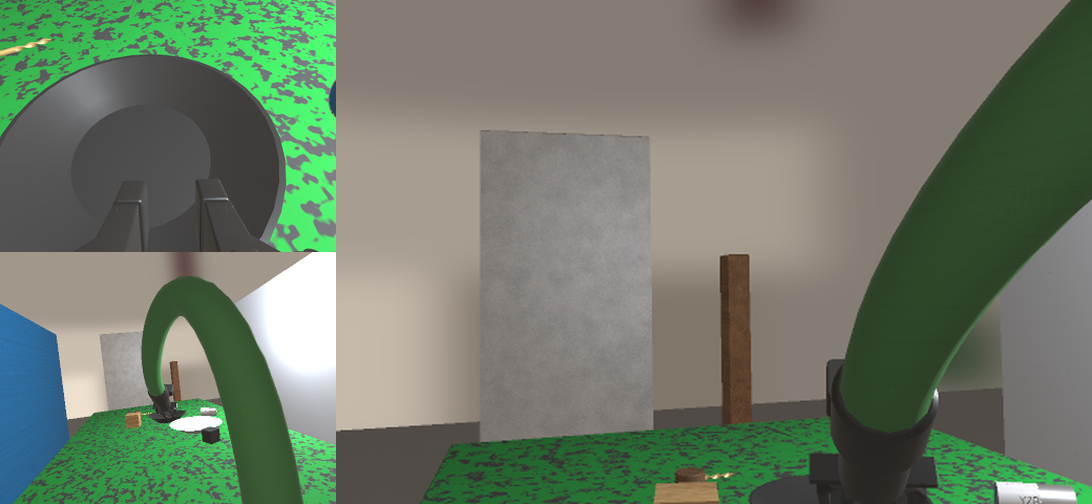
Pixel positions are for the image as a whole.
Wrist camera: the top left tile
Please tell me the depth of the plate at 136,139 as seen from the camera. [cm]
13.8 centimeters.
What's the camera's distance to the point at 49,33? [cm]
23.6 centimeters.
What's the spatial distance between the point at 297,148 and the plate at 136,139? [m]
0.105 meters.
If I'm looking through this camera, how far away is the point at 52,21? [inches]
10.0 inches.
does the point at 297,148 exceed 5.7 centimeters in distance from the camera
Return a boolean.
True
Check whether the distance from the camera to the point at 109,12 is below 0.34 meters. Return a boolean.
True
